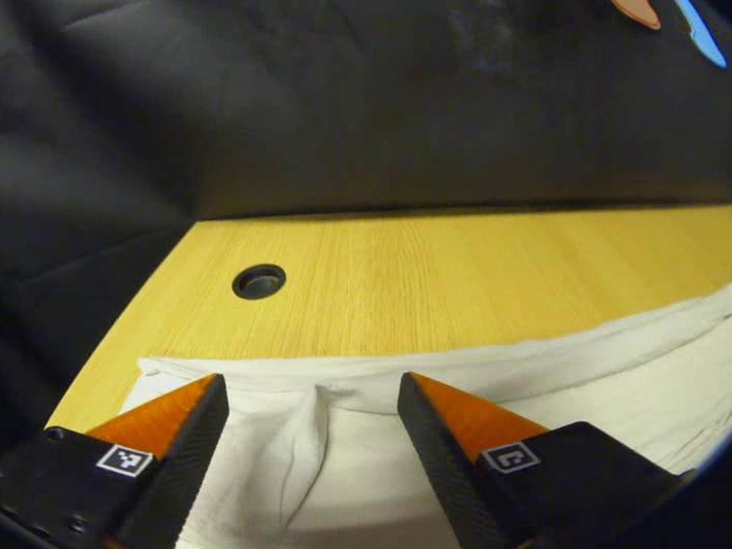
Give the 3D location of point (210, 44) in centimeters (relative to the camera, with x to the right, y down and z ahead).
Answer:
(-15.0, -26.7, 23.1)

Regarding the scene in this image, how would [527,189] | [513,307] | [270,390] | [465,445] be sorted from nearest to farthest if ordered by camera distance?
1. [465,445]
2. [270,390]
3. [513,307]
4. [527,189]

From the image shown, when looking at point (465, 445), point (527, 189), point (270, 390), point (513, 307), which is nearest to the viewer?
point (465, 445)

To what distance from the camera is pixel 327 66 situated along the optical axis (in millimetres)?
267

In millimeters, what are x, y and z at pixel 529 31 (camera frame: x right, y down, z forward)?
(194, -281, 226)

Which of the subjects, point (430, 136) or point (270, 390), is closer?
point (270, 390)

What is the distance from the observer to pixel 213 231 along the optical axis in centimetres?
38.8

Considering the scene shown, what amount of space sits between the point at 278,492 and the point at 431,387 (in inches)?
4.09

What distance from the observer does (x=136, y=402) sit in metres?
0.185

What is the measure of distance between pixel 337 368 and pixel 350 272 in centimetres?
12.9

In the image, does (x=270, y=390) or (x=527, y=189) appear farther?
(x=527, y=189)

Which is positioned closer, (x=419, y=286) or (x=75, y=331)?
(x=419, y=286)

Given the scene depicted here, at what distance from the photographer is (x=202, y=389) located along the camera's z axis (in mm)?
121

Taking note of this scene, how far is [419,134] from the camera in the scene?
0.334 m

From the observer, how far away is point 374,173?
37.2cm

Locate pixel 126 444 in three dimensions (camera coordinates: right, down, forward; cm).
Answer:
(-7.2, 6.6, 7.1)

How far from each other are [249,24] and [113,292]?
0.467 metres

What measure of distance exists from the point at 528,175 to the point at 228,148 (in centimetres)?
37.0

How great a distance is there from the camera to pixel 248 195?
389mm

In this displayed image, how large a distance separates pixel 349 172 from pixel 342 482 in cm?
34.7

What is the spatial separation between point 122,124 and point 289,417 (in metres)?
0.407

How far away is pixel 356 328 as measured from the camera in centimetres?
25.6

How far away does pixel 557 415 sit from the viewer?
0.170 m
